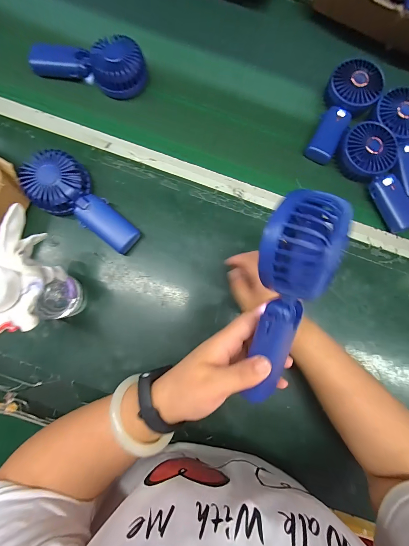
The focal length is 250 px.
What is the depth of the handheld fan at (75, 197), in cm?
36.6
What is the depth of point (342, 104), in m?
0.405
